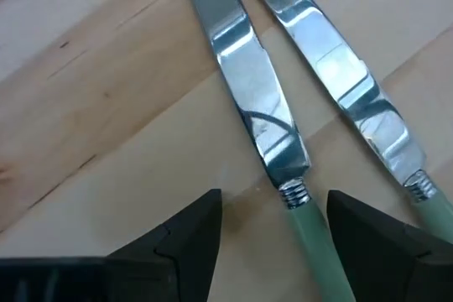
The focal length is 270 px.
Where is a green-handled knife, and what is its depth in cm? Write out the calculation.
Position in the image: (240, 53)
Edges: (260, 156), (301, 138)
Apparent size = √((301 − 260)² + (156 − 138)²) = 45 px
Physical size ≈ 1.7 cm
Distance = focal length × physical size ÷ apparent size = 270 × 1.7 ÷ 45 = 10.2 cm
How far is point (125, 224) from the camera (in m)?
0.104
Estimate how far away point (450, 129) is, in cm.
11.2
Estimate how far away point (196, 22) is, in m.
0.096
